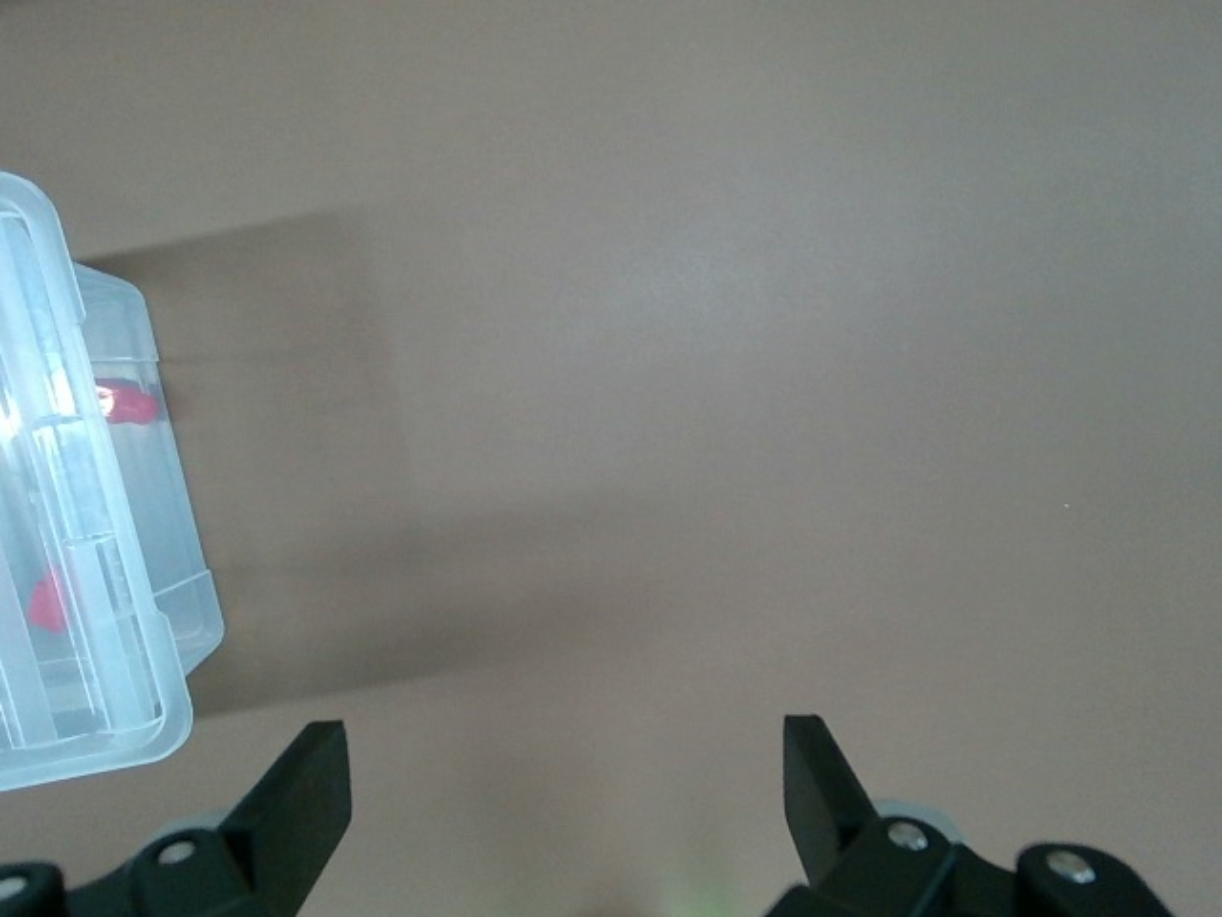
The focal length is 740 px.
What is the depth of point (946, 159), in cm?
62.6
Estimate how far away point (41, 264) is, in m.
0.465
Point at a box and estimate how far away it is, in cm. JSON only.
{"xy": [107, 593], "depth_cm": 50.2}
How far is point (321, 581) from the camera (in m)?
0.670
